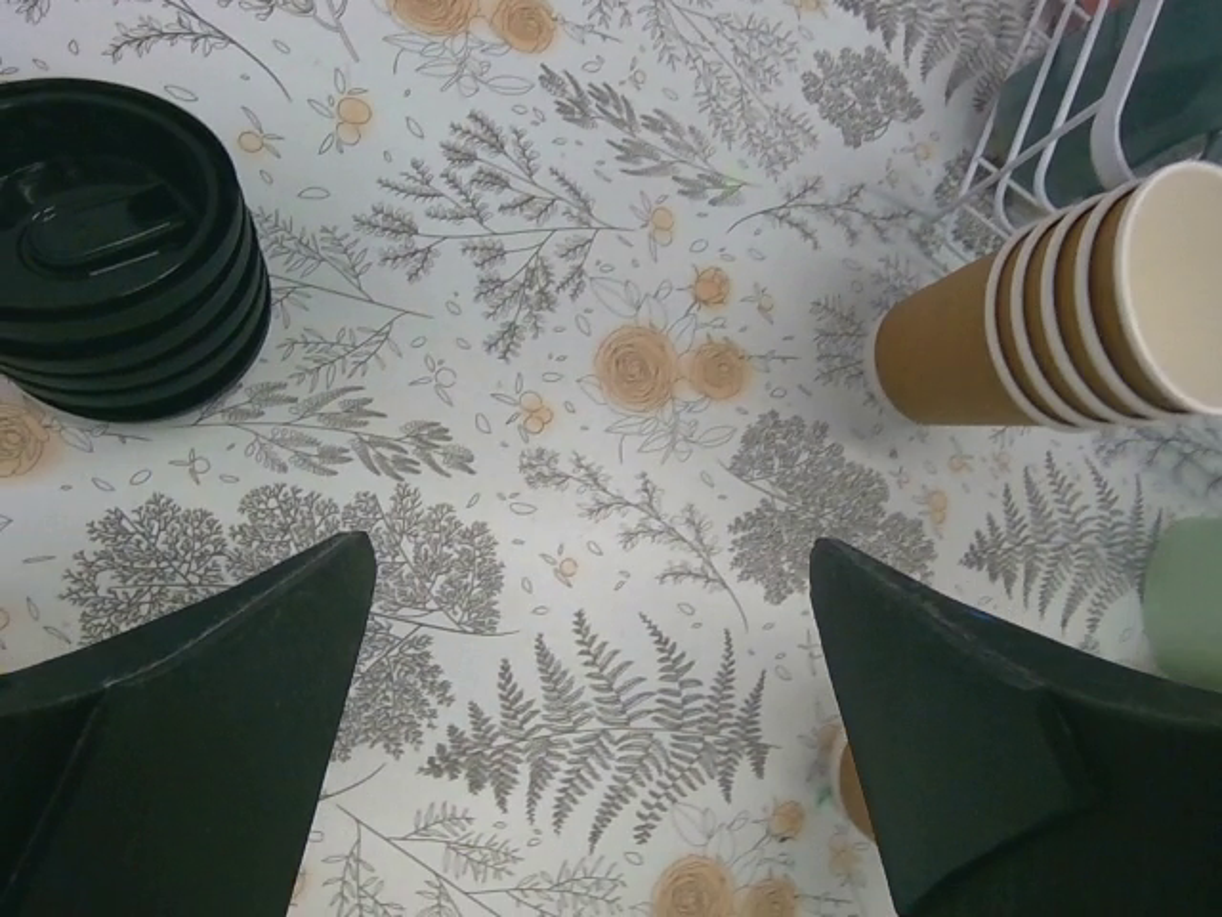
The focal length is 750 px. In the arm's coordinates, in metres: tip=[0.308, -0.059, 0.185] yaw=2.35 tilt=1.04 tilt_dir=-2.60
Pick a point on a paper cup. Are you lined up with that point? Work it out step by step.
Paper cup: pixel (1156, 262)
Going straight down, the gripper lands at: (445, 555)
Offset right in the image ≈ 0.204 m
Offset up in the image ≈ 0.096 m
Image right, in the arm's axes = (cos(yaw), sin(yaw)) = (cos(2.35), sin(2.35)) = (-0.703, 0.711)
Image up, in the arm's axes = (-sin(yaw), cos(yaw)) = (-0.711, -0.703)
Move = offset right × image right + offset up × image up = 0.204 × (-0.703, 0.711) + 0.096 × (-0.711, -0.703) = (-0.212, 0.078) m
Target = tip + move = (0.308, -0.059) + (-0.212, 0.078) = (0.096, 0.019) m
Distance to move = √((-0.212)² + 0.078²) = 0.226 m
Lined up (within 0.02 m)? 0.226 ≥ 0.02, so no
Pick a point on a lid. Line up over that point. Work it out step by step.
Lid: pixel (117, 182)
Going straight down, the gripper lands at: (445, 555)
Offset right in the image ≈ -0.112 m
Offset up in the image ≈ 0.111 m
Image right, in the arm's axes = (cos(yaw), sin(yaw)) = (cos(2.35), sin(2.35)) = (-0.703, 0.711)
Image up, in the arm's axes = (-sin(yaw), cos(yaw)) = (-0.711, -0.703)
Move = offset right × image right + offset up × image up = -0.112 × (-0.703, 0.711) + 0.111 × (-0.711, -0.703) = (0.000, -0.158) m
Target = tip + move = (0.308, -0.059) + (0.000, -0.158) = (0.308, -0.217) m
Distance to move = √(0.000² + (-0.158)²) = 0.158 m
Lined up before the move (within 0.02 m)? 0.158 ≥ 0.02, so no
